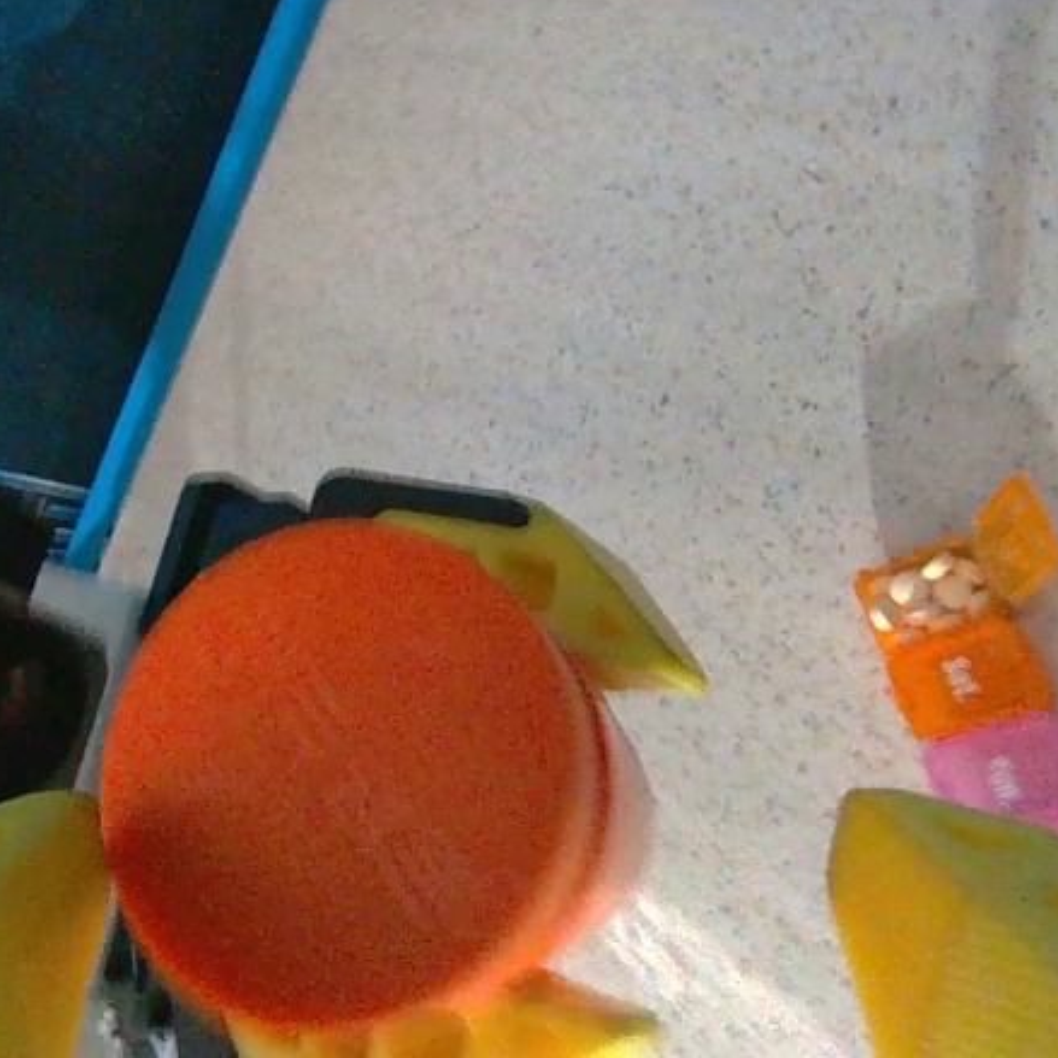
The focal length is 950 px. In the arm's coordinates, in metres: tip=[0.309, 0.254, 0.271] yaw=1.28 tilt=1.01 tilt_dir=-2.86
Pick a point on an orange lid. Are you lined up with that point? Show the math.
Orange lid: pixel (357, 757)
Going straight down, the gripper lands at: (468, 839)
Error right in the image ≈ -0.001 m
Error up in the image ≈ 0.008 m
Image right, in the arm's axes = (cos(yaw), sin(yaw)) = (cos(1.28), sin(1.28)) = (0.287, 0.958)
Image up, in the arm's axes = (-sin(yaw), cos(yaw)) = (-0.958, 0.287)
Move = error right * image right + error up * image up = -0.001 * (0.287, 0.958) + 0.008 * (-0.958, 0.287) = (-0.008, 0.001) m
Goal = tip + move = (0.309, 0.254) + (-0.008, 0.001) = (0.301, 0.255) m
Length of the move = sqrt((-0.008)^2 + 0.001^2) = 0.008 m
Lined up (within 0.02 m)? 0.008 < 0.02, so yes
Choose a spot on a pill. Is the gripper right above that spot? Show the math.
Pill: pixel (950, 589)
Going straight down, the gripper lands at: (468, 839)
Error right in the image ≈ -0.011 m (measured in the arm's xy plane; from this camera angle, the point appears right of the landing spot)
Error up in the image ≈ 0.067 m
Image right, in the arm's axes = (cos(yaw), sin(yaw)) = (cos(1.28), sin(1.28)) = (0.287, 0.958)
Image up, in the arm's axes = (-sin(yaw), cos(yaw)) = (-0.958, 0.287)
Move = error right * image right + error up * image up = -0.011 * (0.287, 0.958) + 0.067 * (-0.958, 0.287) = (-0.067, 0.009) m
Goal = tip + move = (0.309, 0.254) + (-0.067, 0.009) = (0.242, 0.263) m
Length of the move = sqrt((-0.067)^2 + 0.009^2) = 0.068 m
Lined up (within 0.02 m)? 0.068 >= 0.02, so no
